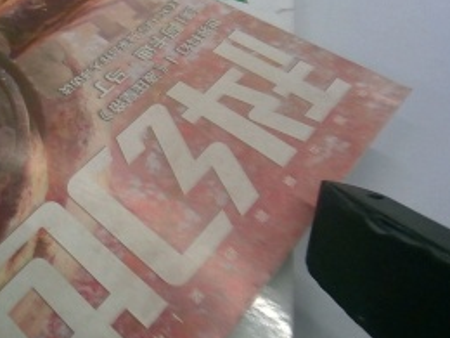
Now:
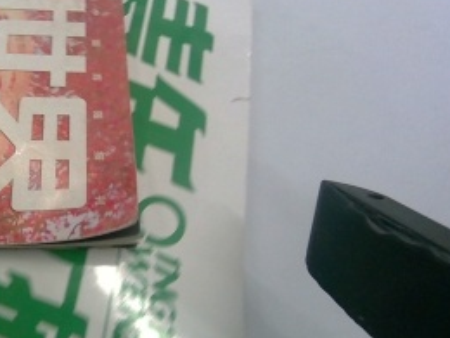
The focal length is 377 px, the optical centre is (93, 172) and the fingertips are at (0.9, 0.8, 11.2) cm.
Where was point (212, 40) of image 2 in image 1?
out of view
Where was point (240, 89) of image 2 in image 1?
[284, 1]
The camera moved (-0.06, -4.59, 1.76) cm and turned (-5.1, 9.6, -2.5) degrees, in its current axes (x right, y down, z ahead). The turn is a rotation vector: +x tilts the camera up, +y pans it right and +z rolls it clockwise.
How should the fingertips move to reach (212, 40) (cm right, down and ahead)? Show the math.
In image 1: out of view, so can't triangulate
Depth by eye ≈ 14.1 cm
Right of the camera = (x - centre x) × depth / focal length = (212 - 93) × 14.1 / 377 = 4.5 cm
Down from the camera = (y - centre y) × depth / focal length = (40 - 172) × 14.1 / 377 = -4.9 cm
Offset = (right, down, depth) - fingertips = (4.5, -4.9, 14.1) - (0.9, 0.8, 11.2) = (3.6, -5.7, 2.9) cm
Between the fingers? no
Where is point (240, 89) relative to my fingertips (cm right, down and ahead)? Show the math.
In image 1: (284, 1)
Lens distortion: small
Corrected for the turn = (284, 1) rotated by (5.1, -9.6, 2.5) degrees = (224, -20)
Shift in y = -20 - 89 = -109 px
Pixels from centre = -20 - 172 = -192 px
Depth = (focal length × move down - pixels from centre × move ahead) / shift = (377 × (-4.59) - (-192) × 1.76) / (-109) = (-1730.43 - (-337.92)) / (-109) = -1392.51 / (-109) = 12.8 cm
Right of the camera = (x - centre x) × depth / focal length = (240 - 93) × 12.8 / 377 = 5.0 cm
Down from the camera = (y - centre y) × depth / focal length = (89 - 172) × 12.8 / 377 = -2.8 cm
Offset = (right, down, depth) - fingertips = (5.0, -2.8, 12.8) - (0.9, 0.8, 11.2) = (4.1, -3.6, 1.6) cm
Between the fingers? no
